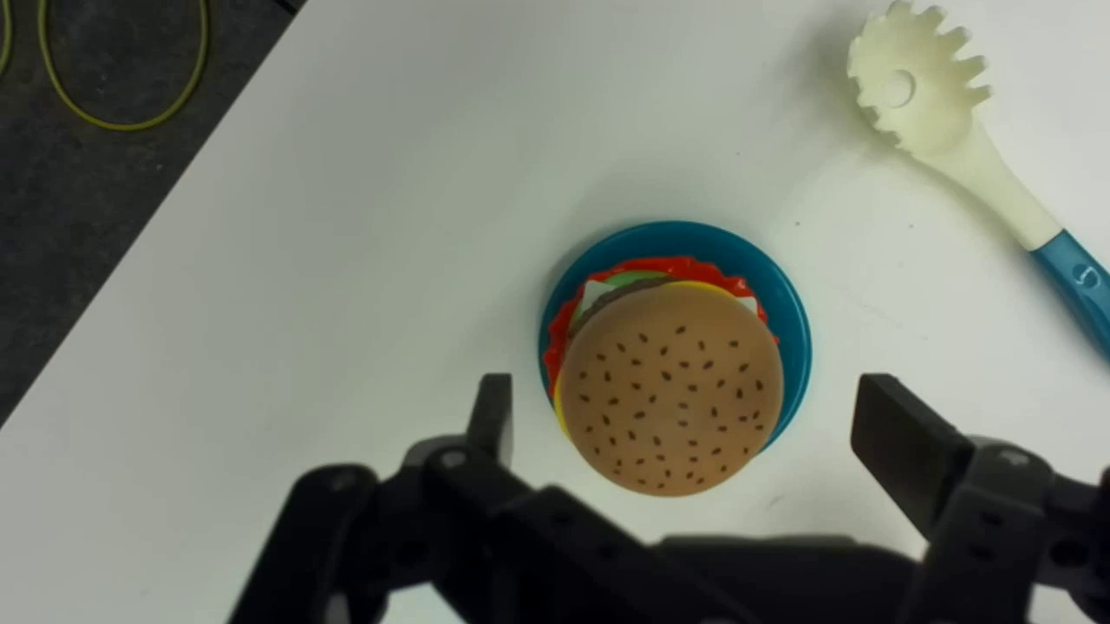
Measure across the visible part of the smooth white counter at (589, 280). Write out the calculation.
True size ≈ 37.8 cm
Edges: (73, 330), (1007, 240)
Size in the image = √((1007 - 73)² + (330 - 240)²) = 938 px
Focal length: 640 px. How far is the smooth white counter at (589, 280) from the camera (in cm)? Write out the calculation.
Distance from the camera = focal length × true size / size in the image = 640 × 37.8 / 938 = 25.8 cm
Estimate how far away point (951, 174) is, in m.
0.215
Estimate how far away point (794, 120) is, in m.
0.226
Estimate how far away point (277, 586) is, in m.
0.085
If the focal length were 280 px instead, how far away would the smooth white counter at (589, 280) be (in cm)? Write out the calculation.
Distance from the camera = focal length × true size / size in the image = 280 × 37.8 / 938 = 11.3 cm
